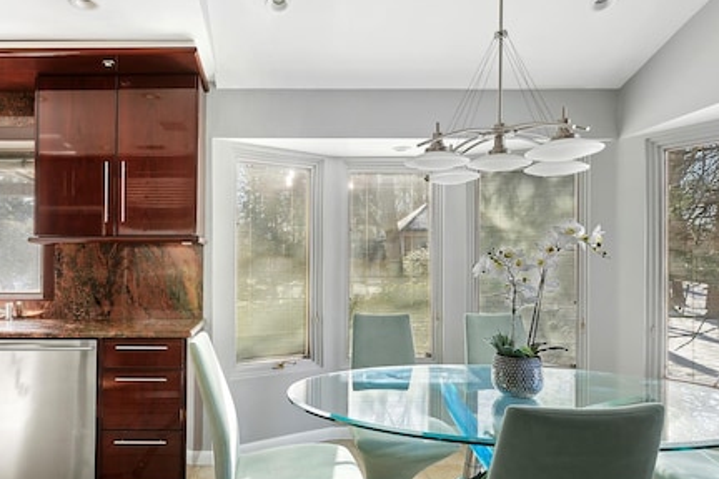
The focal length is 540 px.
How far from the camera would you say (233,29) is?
301 cm

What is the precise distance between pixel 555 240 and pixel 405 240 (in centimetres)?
196

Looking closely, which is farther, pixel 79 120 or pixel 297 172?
pixel 297 172

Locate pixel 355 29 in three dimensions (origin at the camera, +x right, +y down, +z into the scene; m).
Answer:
(-0.03, -1.16, 3.07)

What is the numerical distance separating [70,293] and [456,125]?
269 centimetres

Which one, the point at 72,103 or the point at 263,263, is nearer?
the point at 72,103

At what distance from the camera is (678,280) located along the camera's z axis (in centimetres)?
342

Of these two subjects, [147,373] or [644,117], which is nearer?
[147,373]

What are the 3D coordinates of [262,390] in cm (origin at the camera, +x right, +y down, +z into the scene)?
(-65, 101, 354)

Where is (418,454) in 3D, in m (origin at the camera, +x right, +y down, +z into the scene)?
(0.28, 1.02, 2.55)

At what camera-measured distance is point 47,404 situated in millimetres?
2619

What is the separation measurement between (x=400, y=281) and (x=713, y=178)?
194cm

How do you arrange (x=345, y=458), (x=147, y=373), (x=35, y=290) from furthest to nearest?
(x=35, y=290), (x=147, y=373), (x=345, y=458)

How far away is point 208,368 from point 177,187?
1394 millimetres

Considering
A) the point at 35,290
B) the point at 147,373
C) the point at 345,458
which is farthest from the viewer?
the point at 35,290

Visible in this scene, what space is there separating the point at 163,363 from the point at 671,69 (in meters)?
3.21

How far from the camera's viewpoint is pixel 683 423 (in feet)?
5.87

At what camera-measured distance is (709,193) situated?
328cm

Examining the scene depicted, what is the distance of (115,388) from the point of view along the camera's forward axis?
8.79ft

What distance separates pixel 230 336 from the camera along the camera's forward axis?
3.41m

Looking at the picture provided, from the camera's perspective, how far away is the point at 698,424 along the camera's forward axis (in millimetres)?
1768

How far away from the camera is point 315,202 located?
386 centimetres

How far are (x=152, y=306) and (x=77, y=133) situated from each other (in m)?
1.12
